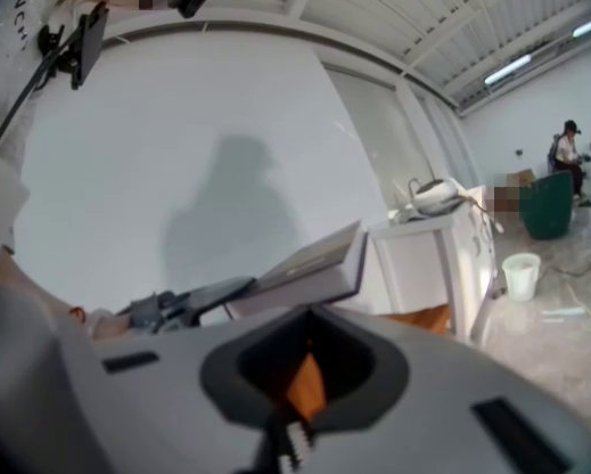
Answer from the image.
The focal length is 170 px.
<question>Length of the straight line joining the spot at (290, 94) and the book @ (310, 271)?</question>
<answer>About 126.5 centimetres.</answer>
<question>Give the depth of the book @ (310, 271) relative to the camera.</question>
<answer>About 14.8 centimetres.</answer>
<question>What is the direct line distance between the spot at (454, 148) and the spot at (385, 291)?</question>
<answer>About 326.1 centimetres.</answer>
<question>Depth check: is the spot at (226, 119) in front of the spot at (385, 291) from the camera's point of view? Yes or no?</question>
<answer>Yes.</answer>
